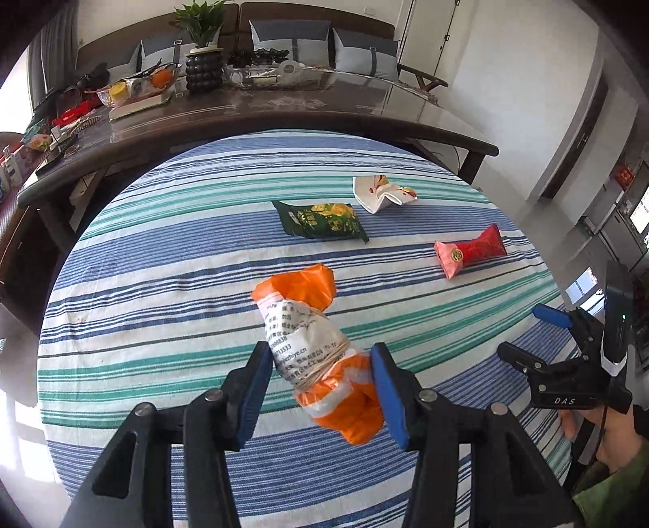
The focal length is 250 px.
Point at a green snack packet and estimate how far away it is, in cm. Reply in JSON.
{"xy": [321, 221], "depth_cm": 21.9}
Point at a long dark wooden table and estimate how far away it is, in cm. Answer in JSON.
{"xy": [284, 117], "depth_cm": 36.3}
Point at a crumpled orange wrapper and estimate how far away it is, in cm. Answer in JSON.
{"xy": [308, 345], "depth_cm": 10.9}
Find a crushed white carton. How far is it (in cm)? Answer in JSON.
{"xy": [379, 192], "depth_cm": 26.4}
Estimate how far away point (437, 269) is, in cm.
23.2
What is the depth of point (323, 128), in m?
0.400
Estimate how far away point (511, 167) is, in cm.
166.4
